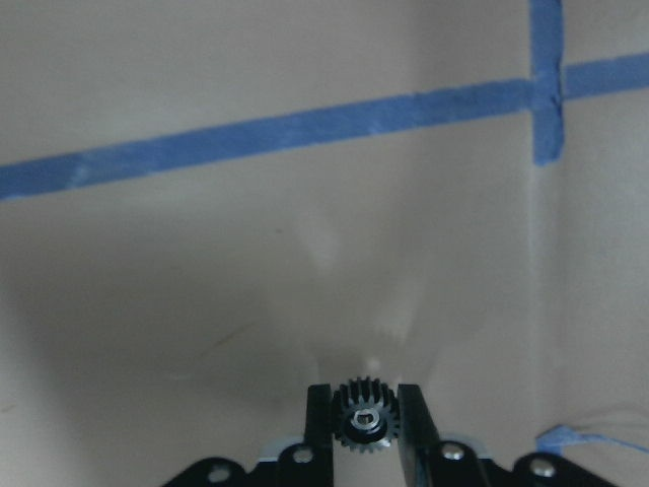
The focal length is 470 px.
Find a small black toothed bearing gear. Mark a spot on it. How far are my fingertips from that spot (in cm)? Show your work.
Where the fingertips would meet: pixel (363, 414), depth ~ 16.0 cm
Small black toothed bearing gear: pixel (363, 405), depth ~ 14.9 cm
Ahead = object depth - fingertip depth = 14.9 - 16.0 = -1.1 cm
Right of the fingertips ~ -0.1 cm
Down from the fingertips ~ -0.7 cm
Distance = sqrt(ahead**2 + right**2 + down**2) = sqrt((-1.1)**2 + (-0.1)**2 + (-0.7)**2) = 1.3 cm
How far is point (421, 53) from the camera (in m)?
0.135
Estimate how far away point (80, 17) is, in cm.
12.6
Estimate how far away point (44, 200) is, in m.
0.141
